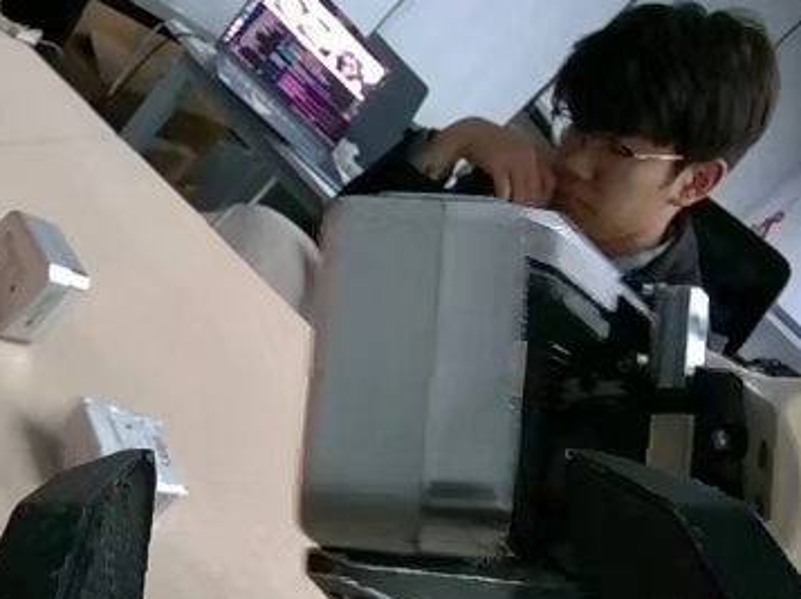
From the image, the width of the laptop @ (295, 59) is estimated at 0.9 ft.
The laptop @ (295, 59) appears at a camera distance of 5.3 ft.
